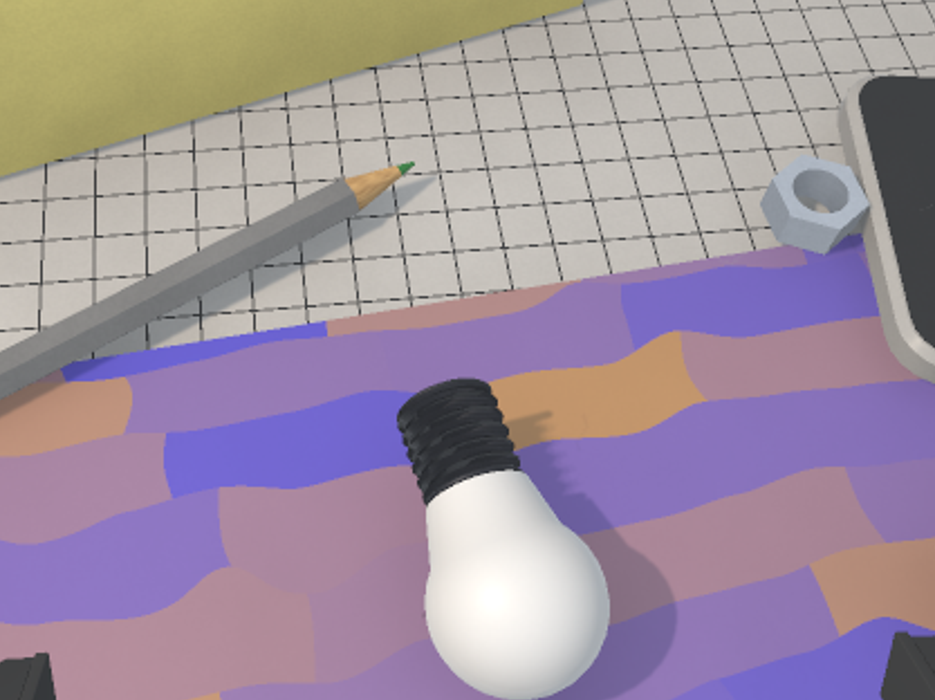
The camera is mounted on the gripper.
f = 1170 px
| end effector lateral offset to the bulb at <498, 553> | 10 mm right |
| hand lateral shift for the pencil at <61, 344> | 60 mm left |
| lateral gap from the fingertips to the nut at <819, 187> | 82 mm right |
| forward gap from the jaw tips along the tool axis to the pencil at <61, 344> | 103 mm |
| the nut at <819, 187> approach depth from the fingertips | 138 mm |
